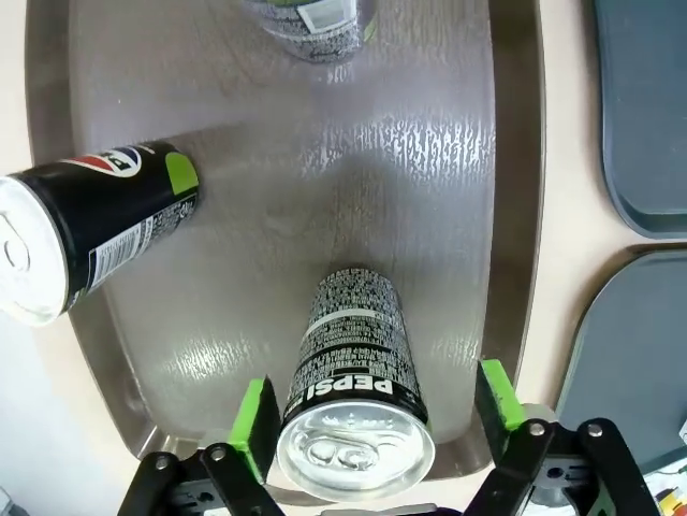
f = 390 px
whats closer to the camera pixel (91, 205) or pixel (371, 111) pixel (91, 205)
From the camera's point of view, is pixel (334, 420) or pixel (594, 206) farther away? pixel (594, 206)
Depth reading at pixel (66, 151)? 19.5 centimetres
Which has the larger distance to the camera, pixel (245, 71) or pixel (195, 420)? pixel (195, 420)
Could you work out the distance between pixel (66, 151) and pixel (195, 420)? 21.7 centimetres
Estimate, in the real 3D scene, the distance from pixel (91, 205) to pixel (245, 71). 11.3 centimetres
